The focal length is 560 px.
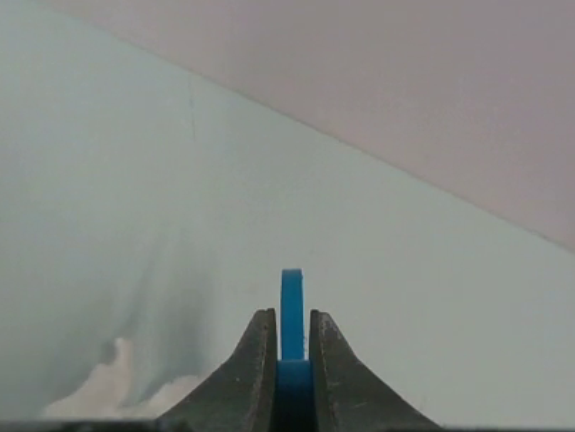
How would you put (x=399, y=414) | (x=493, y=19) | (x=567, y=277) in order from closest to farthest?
(x=399, y=414)
(x=493, y=19)
(x=567, y=277)

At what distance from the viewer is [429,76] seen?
0.449 meters

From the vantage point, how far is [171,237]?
38.6 cm

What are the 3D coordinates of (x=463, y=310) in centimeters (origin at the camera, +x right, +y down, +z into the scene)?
(14.8, 7.9, 46.2)

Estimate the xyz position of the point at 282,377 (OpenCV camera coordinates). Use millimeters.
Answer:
(-1, 33, 111)

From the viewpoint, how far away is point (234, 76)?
479mm

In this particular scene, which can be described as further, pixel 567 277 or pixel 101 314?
pixel 567 277

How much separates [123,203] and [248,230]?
0.091 metres

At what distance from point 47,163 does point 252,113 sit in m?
0.177

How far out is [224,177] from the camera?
17.08 inches

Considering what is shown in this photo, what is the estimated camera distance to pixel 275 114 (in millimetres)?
497

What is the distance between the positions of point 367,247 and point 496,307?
0.432 ft

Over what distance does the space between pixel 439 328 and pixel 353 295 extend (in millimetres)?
79

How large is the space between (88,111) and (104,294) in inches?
5.81

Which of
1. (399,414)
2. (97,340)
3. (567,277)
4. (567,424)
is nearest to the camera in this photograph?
(399,414)

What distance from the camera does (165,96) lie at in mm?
456

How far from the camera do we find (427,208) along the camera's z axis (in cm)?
51.2

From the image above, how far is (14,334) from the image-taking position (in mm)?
310

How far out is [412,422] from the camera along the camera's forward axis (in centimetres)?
7.6

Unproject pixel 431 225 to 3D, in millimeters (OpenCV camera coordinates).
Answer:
(131, 9, 502)

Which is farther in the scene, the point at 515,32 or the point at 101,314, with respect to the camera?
the point at 515,32

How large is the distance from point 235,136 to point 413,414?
39.8cm

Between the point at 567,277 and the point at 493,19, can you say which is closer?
the point at 493,19
